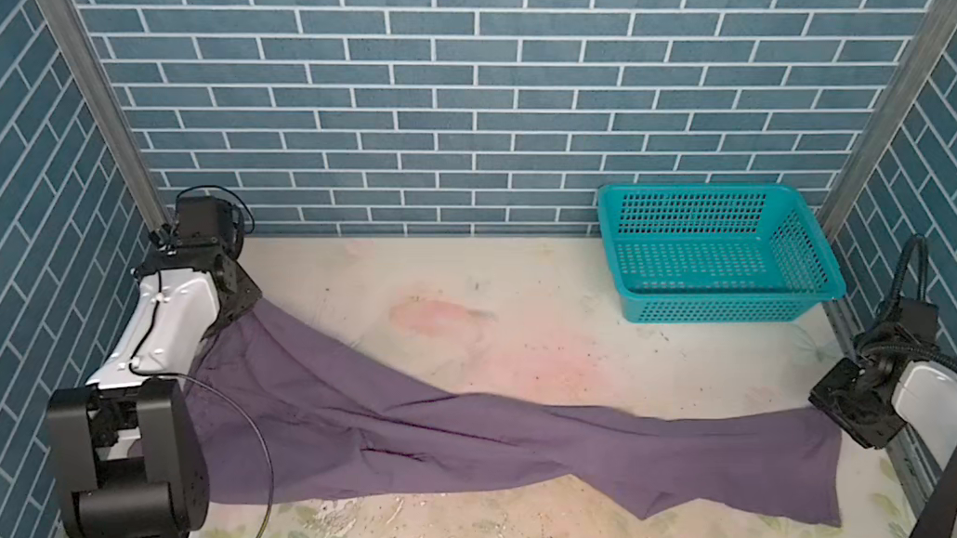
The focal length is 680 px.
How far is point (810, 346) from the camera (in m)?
1.10
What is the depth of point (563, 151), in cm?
112.1
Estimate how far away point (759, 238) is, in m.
1.22
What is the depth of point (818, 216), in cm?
123.6
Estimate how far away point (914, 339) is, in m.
0.74
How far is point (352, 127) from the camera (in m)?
1.08
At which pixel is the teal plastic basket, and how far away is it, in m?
(670, 254), 1.216 m
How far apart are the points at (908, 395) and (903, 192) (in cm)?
53.7
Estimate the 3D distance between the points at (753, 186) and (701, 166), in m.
0.10
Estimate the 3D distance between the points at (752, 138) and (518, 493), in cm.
67.6
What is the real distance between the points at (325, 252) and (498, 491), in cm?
53.5
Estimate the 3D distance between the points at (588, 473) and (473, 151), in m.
0.54
